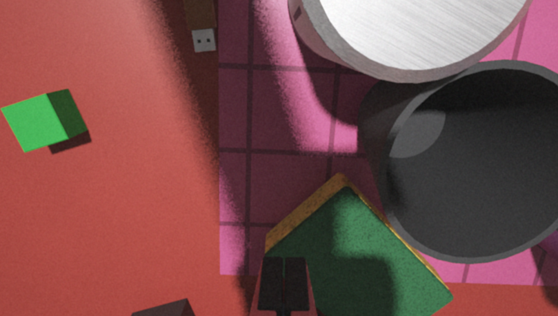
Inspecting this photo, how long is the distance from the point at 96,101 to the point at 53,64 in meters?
0.03

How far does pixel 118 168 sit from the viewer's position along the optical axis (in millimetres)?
240

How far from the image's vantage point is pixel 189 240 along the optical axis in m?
0.26

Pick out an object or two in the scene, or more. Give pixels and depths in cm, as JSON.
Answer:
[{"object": "cup", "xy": [474, 159], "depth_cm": 19.3}, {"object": "sponge", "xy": [357, 259], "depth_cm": 22.4}, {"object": "block", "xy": [45, 119], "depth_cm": 20.7}, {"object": "plug", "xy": [201, 20], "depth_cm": 20.4}]

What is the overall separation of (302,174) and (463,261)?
0.11 metres

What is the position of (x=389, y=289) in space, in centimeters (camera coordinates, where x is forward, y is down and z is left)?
(23.0, 8.2, -6.9)

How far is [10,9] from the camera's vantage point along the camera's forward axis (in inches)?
8.33

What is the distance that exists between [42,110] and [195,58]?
0.09 metres

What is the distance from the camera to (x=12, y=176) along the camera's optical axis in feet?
0.79

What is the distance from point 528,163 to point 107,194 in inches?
9.41

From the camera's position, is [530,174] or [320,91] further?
[320,91]

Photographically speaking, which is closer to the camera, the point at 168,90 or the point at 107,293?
the point at 168,90

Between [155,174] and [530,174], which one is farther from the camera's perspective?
[155,174]

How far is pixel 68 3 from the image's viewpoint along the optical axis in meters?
0.21

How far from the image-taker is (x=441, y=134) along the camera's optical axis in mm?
225

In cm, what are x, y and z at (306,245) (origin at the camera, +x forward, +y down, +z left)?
(22.1, 5.2, -1.6)

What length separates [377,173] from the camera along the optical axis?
0.451 ft

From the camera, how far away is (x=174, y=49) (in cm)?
21.8
